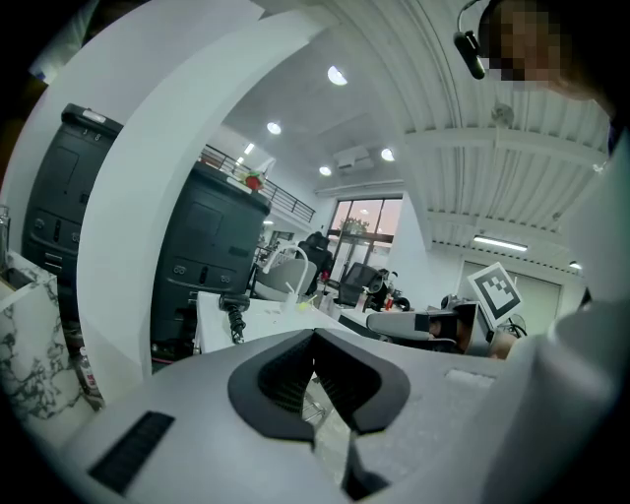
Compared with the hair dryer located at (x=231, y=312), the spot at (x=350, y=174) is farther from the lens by 5.58 metres.
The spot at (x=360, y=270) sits 1.92 metres from the camera.
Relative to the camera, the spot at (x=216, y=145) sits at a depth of 4.42 metres.
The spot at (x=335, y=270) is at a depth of 6.52 metres.
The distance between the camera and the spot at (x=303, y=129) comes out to 4.33 metres.
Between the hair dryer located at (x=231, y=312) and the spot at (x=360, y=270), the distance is 1.70 metres.
